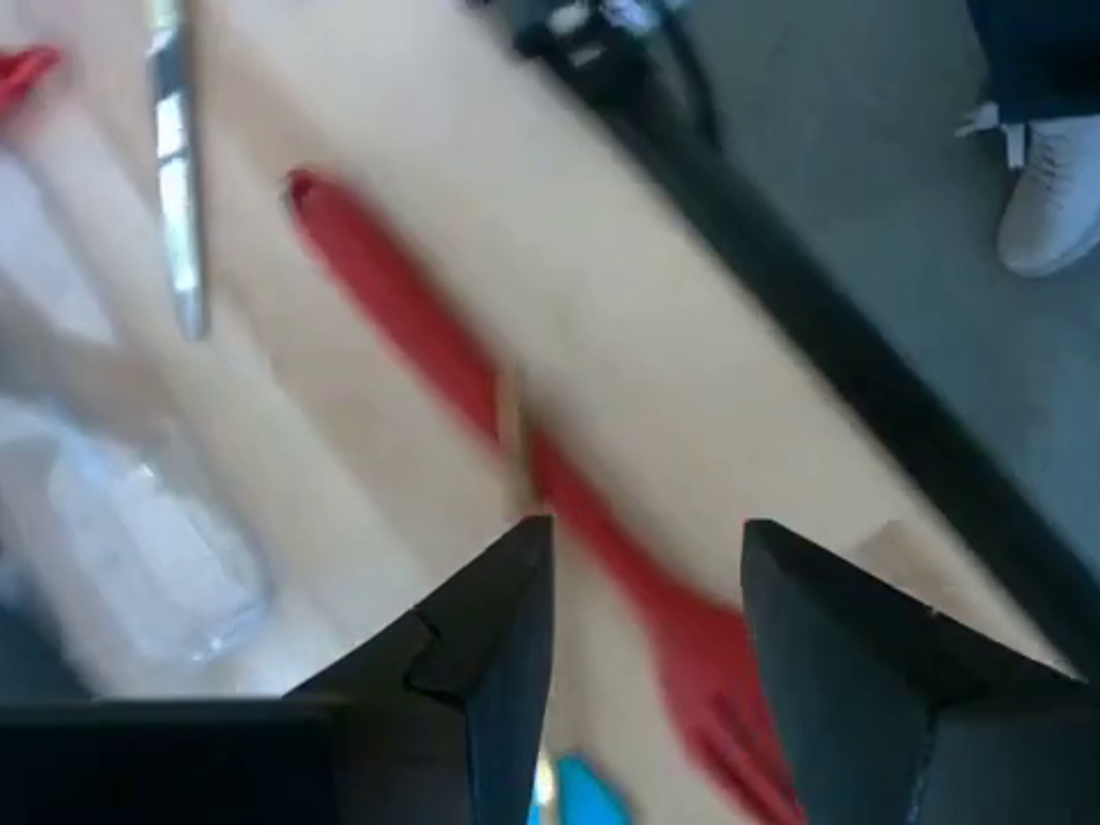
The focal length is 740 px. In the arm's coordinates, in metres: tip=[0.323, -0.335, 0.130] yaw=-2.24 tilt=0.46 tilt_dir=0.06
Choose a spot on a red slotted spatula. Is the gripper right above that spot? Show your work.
Red slotted spatula: pixel (700, 633)
Spot straight below the gripper: (735, 481)
Error right in the image ≈ -0.011 m
Error up in the image ≈ -0.044 m
Image right, in the arm's axes = (cos(yaw), sin(yaw)) = (cos(-2.24), sin(-2.24)) = (-0.620, -0.784)
Image up, in the arm's axes = (-sin(yaw), cos(yaw)) = (0.784, -0.620)
Move = error right * image right + error up * image up = -0.011 * (-0.620, -0.784) + (-0.044) * (0.784, -0.620) = (-0.028, 0.036) m
Target = tip + move = (0.323, -0.335) + (-0.028, 0.036) = (0.295, -0.299) m
Distance to move = sqrt((-0.028)^2 + 0.036^2) = 0.046 m
Lined up (within 0.02 m)? 0.046 >= 0.02, so no
